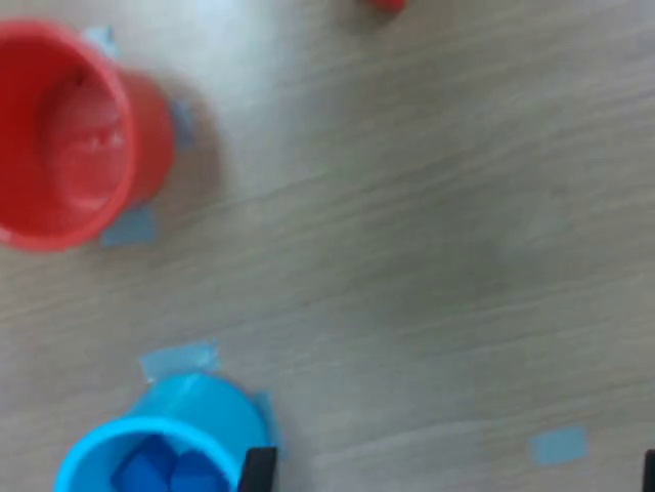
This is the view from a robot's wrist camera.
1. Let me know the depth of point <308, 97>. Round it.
~33 cm
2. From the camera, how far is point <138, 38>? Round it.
~33 cm
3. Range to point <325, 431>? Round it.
~37 cm
